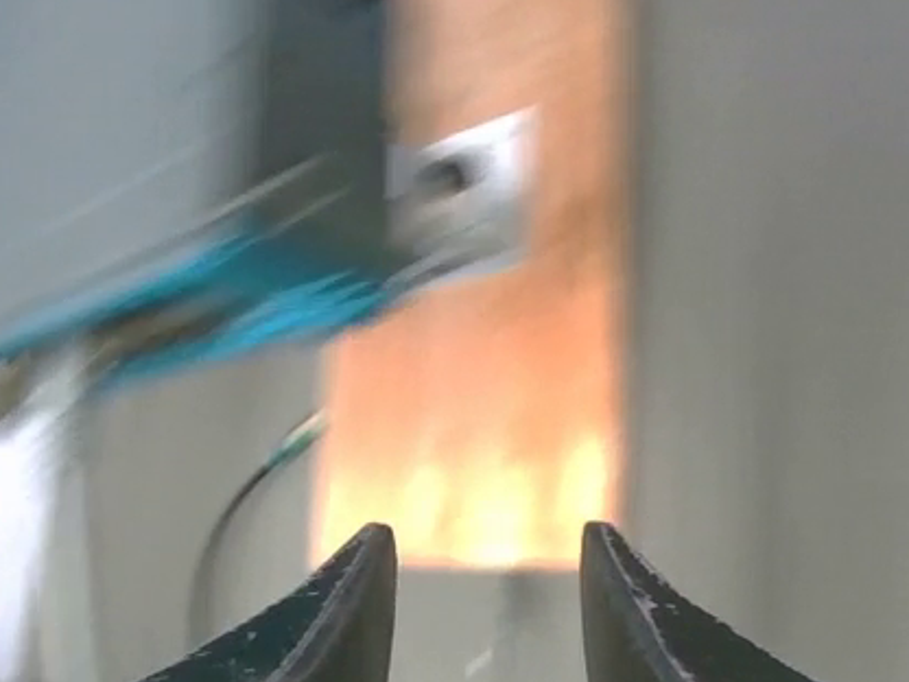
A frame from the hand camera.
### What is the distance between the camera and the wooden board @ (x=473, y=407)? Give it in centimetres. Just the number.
50.8

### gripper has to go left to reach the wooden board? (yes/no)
Yes

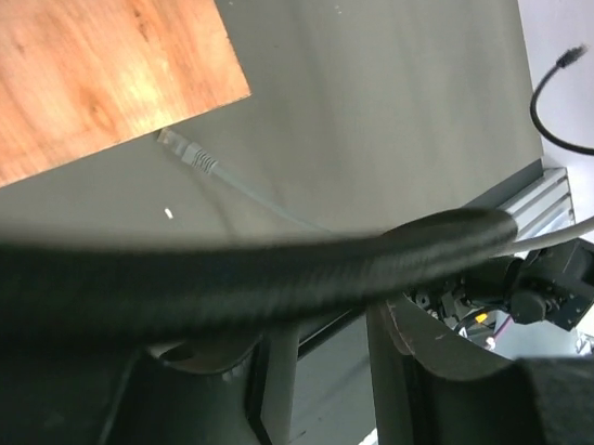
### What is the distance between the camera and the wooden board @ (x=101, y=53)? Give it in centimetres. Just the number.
26.1

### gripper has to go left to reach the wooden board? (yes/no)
Yes

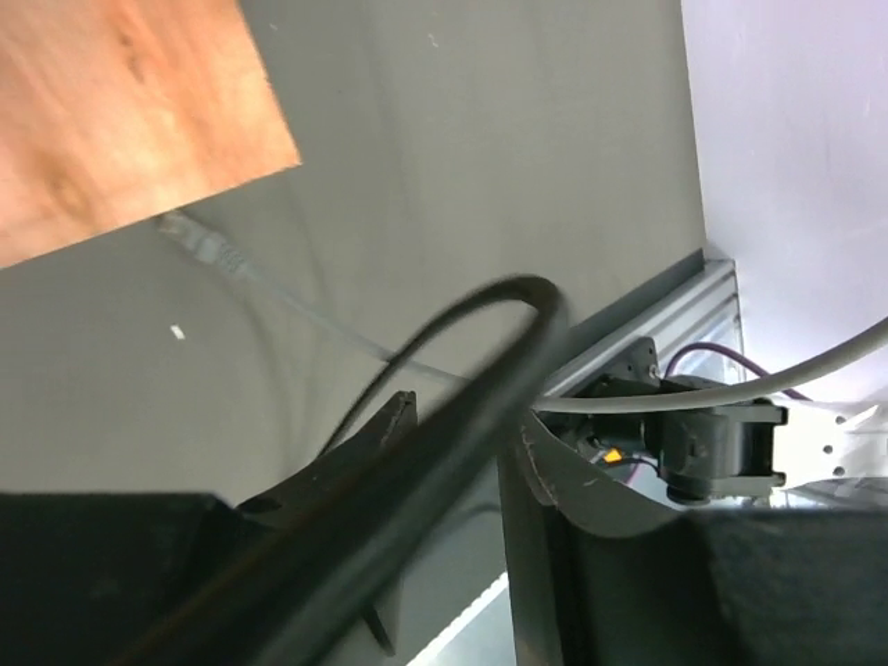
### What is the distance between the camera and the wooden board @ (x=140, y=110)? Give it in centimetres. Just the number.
24.2

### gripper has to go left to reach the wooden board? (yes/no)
Yes

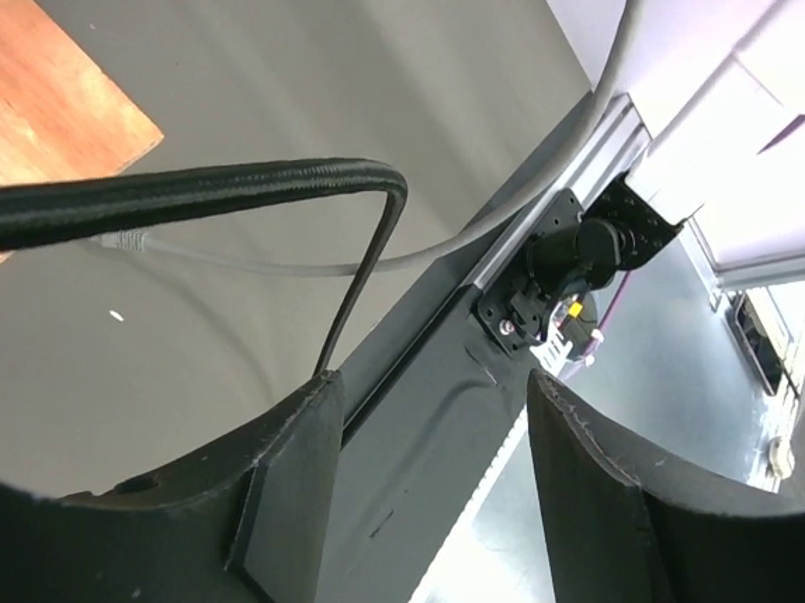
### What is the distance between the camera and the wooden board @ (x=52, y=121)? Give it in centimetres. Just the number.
28.8

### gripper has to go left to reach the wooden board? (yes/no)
Yes

